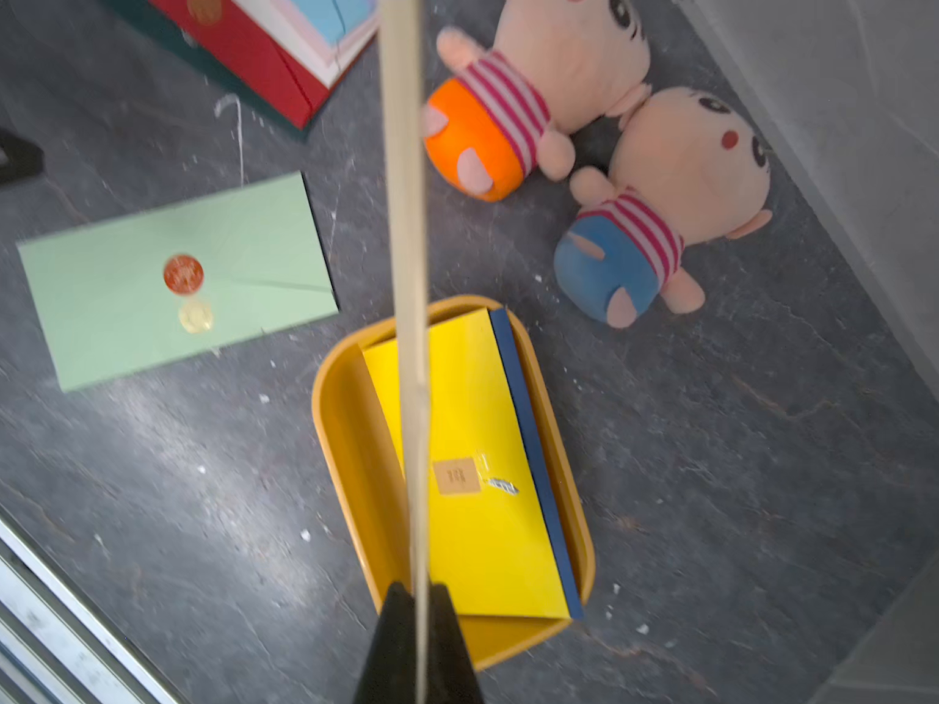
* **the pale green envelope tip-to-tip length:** 8.6 inches
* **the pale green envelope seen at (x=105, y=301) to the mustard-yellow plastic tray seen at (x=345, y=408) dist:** 7.9 inches
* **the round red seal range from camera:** 12.9 inches
